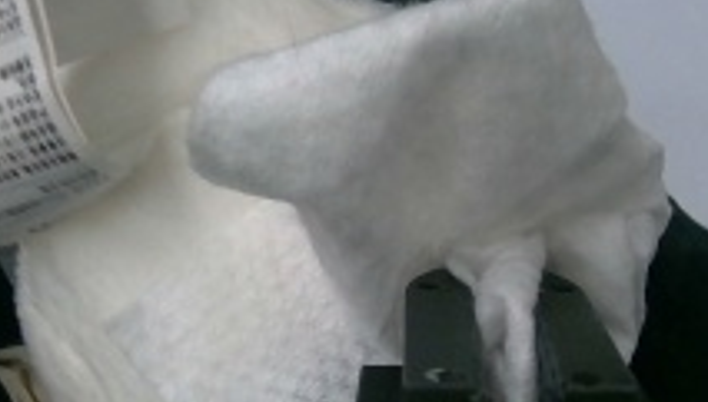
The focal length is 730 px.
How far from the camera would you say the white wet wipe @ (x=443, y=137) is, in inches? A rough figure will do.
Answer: 4
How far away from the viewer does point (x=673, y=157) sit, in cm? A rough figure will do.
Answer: 37
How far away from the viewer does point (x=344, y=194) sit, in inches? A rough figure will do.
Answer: 4
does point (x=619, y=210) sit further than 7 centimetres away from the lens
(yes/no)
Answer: Yes
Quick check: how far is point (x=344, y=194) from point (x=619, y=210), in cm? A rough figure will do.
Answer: 5
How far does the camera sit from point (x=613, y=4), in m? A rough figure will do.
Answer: 0.46
